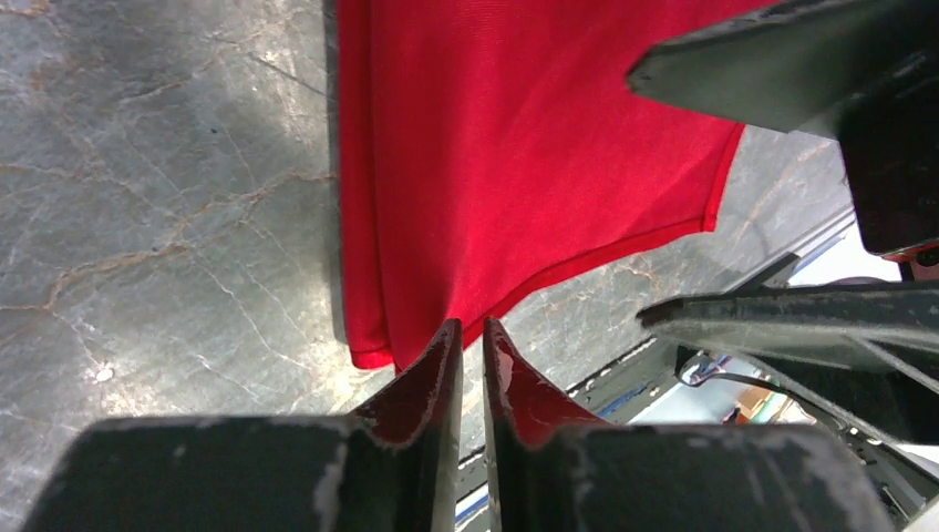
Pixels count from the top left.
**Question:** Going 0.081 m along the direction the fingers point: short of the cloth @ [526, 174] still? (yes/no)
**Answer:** No.

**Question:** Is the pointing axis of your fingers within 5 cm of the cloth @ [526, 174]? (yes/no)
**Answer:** Yes.

